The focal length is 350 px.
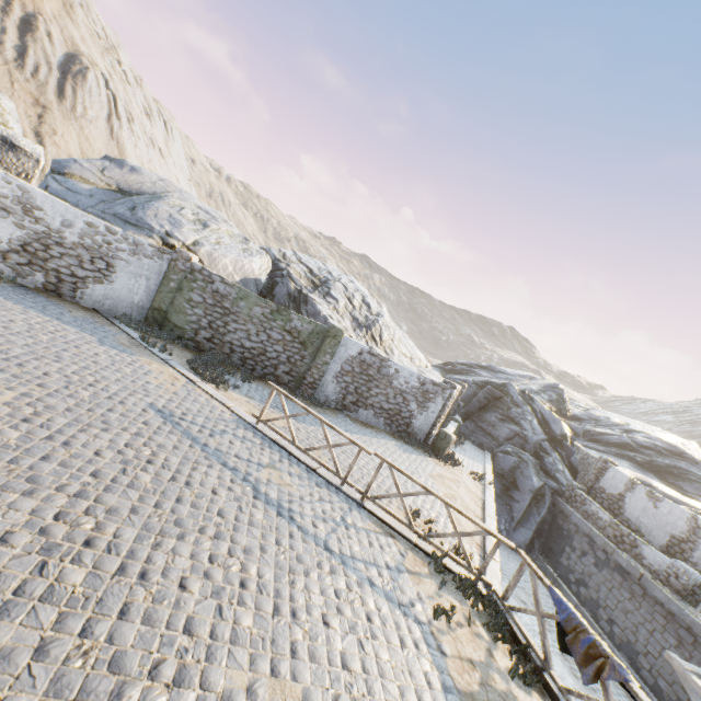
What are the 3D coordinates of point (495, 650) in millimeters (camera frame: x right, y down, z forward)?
(2462, 5081, 5945)

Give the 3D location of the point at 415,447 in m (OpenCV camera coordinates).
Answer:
(2.87, 4.26, 15.41)

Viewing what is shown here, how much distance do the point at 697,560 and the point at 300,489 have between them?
655 inches

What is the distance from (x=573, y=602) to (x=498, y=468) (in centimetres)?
660

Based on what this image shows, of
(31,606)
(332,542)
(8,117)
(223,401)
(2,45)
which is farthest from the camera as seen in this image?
(2,45)

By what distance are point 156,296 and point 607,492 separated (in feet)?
76.9

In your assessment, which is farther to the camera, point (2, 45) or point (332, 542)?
point (2, 45)

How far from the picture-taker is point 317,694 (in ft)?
12.9

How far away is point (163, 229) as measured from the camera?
13.9 m

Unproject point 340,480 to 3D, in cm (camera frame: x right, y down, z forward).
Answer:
(-27, 335, 905)

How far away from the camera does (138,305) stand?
506 inches

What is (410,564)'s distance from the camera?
7074mm

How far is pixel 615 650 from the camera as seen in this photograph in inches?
527

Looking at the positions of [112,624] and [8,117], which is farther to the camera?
[8,117]

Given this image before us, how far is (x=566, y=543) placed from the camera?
17.8m

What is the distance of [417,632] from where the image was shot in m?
5.48

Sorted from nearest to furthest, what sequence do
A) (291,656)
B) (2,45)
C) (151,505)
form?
(291,656), (151,505), (2,45)

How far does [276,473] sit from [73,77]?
41.7 meters

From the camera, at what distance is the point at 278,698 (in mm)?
3711

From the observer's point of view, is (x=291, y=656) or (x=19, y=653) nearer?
(x=19, y=653)

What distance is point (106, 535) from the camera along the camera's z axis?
4523mm

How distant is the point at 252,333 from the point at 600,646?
12.5m

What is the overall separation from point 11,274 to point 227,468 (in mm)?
10395
